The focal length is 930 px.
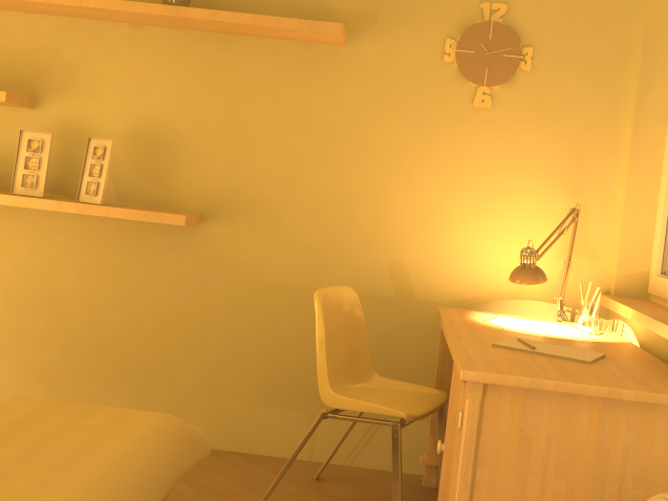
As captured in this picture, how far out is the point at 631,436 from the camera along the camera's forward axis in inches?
94.1

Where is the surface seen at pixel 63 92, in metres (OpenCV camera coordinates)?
(-1.14, -0.66, 3.91)

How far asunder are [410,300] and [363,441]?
2.05 ft

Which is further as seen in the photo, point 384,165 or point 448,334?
point 384,165

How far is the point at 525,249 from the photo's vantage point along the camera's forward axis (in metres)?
3.35

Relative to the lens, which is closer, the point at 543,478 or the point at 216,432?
the point at 543,478

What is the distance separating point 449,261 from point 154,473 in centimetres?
181

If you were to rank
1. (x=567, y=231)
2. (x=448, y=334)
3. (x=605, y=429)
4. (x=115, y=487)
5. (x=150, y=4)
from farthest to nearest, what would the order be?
(x=567, y=231) > (x=150, y=4) > (x=448, y=334) > (x=605, y=429) > (x=115, y=487)

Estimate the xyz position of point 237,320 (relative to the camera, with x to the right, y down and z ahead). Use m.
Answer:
(-0.40, 0.29, 3.92)

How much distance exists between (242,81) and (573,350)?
5.94 ft

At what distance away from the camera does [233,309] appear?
3917mm

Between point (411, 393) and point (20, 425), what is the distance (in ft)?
4.80

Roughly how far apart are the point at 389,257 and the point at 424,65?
807mm

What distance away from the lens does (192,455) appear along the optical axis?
277cm

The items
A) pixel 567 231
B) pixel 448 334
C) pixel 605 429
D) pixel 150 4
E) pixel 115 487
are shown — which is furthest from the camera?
pixel 567 231

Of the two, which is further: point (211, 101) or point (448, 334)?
point (211, 101)

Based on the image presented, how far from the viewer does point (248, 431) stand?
3943mm

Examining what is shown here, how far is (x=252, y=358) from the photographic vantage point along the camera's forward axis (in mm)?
3924

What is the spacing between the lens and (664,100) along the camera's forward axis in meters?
3.70

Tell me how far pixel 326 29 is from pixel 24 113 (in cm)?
136

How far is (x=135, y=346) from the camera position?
3955mm

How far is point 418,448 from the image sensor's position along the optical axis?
3.90 metres

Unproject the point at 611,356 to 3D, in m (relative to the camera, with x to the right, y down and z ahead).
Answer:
(0.86, 0.33, 2.88)
